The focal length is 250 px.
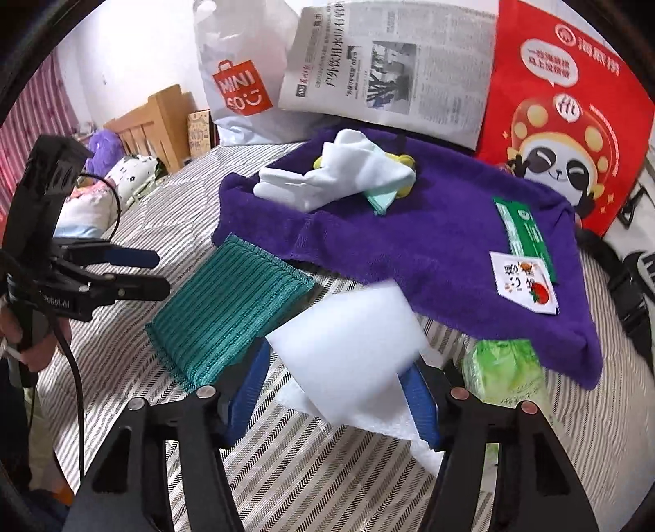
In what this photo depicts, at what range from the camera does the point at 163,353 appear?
147 mm

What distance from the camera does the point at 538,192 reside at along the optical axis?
21.7 cm

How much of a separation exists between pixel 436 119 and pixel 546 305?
0.25 meters

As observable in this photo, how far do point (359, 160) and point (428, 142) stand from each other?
0.14 meters

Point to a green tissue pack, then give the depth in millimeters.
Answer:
(507, 372), 111 millimeters

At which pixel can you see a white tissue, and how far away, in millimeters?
(359,420), 124 millimeters

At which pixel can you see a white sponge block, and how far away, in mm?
(348, 327), 91 mm

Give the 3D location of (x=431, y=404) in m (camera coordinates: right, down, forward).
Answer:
(0.032, 0.040, 0.069)

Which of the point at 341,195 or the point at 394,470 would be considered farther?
the point at 341,195

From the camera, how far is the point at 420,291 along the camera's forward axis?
0.530 ft

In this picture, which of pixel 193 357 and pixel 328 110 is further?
pixel 328 110

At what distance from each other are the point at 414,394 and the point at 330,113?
0.33 metres

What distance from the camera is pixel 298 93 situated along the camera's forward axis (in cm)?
26.1

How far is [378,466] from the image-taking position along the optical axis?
11.1 cm

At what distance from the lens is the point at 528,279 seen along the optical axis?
0.17 m

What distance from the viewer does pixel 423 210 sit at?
0.24 m

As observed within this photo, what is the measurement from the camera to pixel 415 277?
0.519 ft

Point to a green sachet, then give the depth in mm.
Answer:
(523, 233), 210 mm

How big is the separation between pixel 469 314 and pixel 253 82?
376 millimetres

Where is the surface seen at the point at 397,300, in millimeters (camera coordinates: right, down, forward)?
(25, 9, 96)

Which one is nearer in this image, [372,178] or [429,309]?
[429,309]
